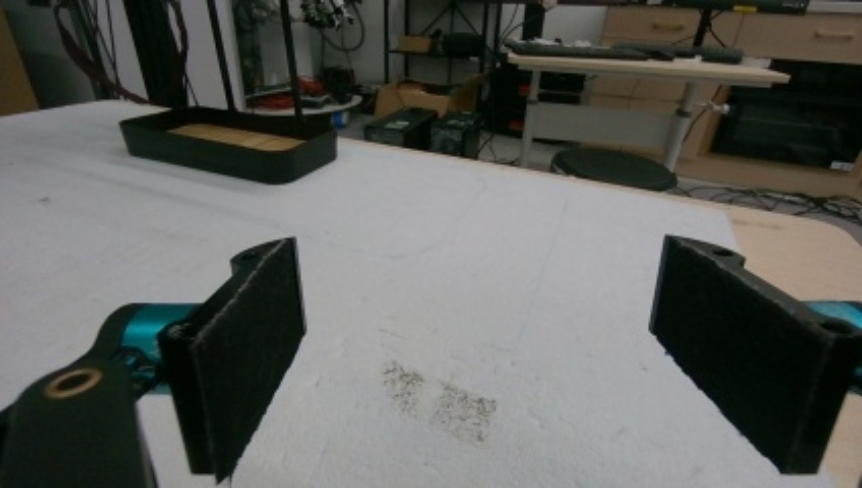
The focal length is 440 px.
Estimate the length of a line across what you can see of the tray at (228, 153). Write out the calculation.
Actual size ≈ 20.5 cm
Opposite edges: (124, 138), (337, 151)
Size in pixels = √((337 - 124)² + (151 - 138)²) = 213 px
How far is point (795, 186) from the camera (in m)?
2.170
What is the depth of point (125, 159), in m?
0.420
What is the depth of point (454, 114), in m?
1.993
